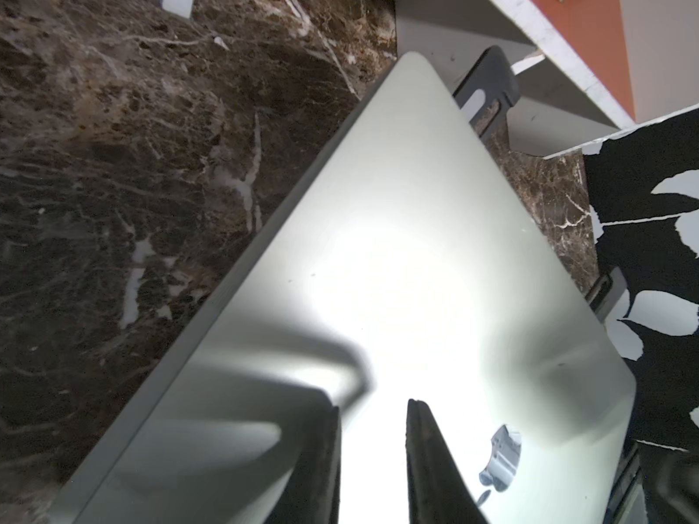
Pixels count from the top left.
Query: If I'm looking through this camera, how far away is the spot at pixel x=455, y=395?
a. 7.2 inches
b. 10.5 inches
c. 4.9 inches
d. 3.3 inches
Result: c
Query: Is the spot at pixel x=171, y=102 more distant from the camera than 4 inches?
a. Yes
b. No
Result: a
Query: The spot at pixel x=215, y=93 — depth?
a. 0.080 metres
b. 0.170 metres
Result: b
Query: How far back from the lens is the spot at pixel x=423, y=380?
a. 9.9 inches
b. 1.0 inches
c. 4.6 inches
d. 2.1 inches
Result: c
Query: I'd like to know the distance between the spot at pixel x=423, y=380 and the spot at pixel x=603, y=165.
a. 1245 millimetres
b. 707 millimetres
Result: b
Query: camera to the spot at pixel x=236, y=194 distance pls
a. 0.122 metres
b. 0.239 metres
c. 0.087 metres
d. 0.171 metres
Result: d
